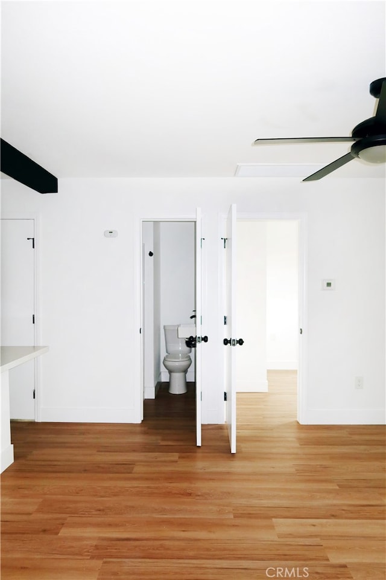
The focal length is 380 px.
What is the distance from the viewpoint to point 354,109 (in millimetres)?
2398

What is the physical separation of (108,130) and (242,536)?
277 centimetres

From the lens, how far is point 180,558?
2.02 metres

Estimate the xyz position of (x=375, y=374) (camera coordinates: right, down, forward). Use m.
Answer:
(1.91, 0.88, 3.97)

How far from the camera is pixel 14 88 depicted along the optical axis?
214 cm

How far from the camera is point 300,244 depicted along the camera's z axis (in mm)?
3971

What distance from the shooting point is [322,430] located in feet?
12.5

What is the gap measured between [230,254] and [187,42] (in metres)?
1.93

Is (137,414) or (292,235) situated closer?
(137,414)

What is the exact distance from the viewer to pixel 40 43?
1725mm

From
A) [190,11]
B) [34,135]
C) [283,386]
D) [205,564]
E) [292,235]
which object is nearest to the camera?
[190,11]

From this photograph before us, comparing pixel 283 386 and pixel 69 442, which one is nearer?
pixel 69 442

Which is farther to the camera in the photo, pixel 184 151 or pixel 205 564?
pixel 184 151

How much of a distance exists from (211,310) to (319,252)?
4.17 ft

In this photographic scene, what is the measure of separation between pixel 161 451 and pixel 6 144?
2839 millimetres

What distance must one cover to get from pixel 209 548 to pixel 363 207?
3393 mm

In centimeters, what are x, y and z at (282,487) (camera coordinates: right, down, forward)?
(64, 141, 272)

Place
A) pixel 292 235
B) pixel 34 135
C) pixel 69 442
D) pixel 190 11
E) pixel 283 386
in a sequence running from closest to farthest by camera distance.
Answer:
pixel 190 11
pixel 34 135
pixel 69 442
pixel 283 386
pixel 292 235

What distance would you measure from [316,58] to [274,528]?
8.42 feet

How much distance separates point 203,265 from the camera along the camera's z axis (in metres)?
3.97

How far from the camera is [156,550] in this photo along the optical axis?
2084 mm

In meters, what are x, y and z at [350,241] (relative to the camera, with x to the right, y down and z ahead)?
(1.64, -0.50, 3.96)

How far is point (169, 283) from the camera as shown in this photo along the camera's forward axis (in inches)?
225
